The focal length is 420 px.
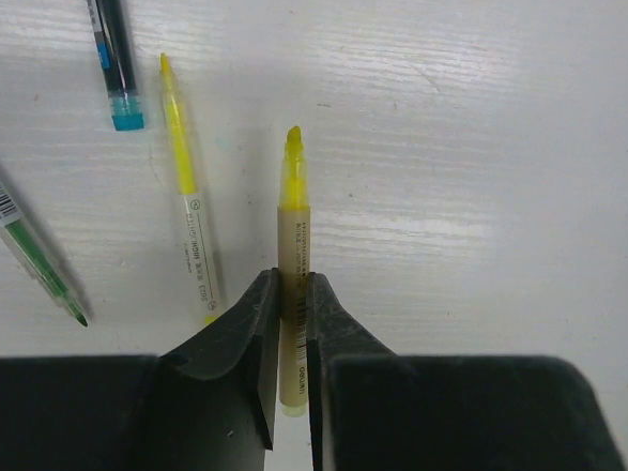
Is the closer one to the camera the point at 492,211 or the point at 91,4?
the point at 91,4

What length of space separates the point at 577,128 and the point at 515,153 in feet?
0.098

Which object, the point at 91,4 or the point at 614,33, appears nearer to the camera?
the point at 91,4

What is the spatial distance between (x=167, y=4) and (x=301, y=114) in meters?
0.055

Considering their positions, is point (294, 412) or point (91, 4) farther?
point (294, 412)

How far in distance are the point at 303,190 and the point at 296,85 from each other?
0.041 metres

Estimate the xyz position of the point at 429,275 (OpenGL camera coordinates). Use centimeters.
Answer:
(5.1, -1.8, -18.6)

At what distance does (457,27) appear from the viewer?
6.06 inches

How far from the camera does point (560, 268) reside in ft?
0.656

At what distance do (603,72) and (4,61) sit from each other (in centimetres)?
22.0

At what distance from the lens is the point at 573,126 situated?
0.177 meters

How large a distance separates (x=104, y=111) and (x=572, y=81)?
180 millimetres

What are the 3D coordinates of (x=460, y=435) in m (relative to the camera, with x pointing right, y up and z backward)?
(0.011, -0.015, -0.031)

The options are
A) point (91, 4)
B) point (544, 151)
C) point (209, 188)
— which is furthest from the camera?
point (544, 151)

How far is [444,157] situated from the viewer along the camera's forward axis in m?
0.169

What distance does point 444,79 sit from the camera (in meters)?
0.159

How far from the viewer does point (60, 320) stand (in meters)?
0.157

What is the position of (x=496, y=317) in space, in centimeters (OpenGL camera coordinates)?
(8.8, -3.9, -20.2)

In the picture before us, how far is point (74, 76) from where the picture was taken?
0.133 m

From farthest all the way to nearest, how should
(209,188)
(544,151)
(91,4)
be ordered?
(544,151), (209,188), (91,4)

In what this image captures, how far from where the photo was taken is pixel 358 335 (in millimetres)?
89

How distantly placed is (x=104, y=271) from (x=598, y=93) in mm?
212

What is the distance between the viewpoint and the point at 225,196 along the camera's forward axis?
0.511 feet
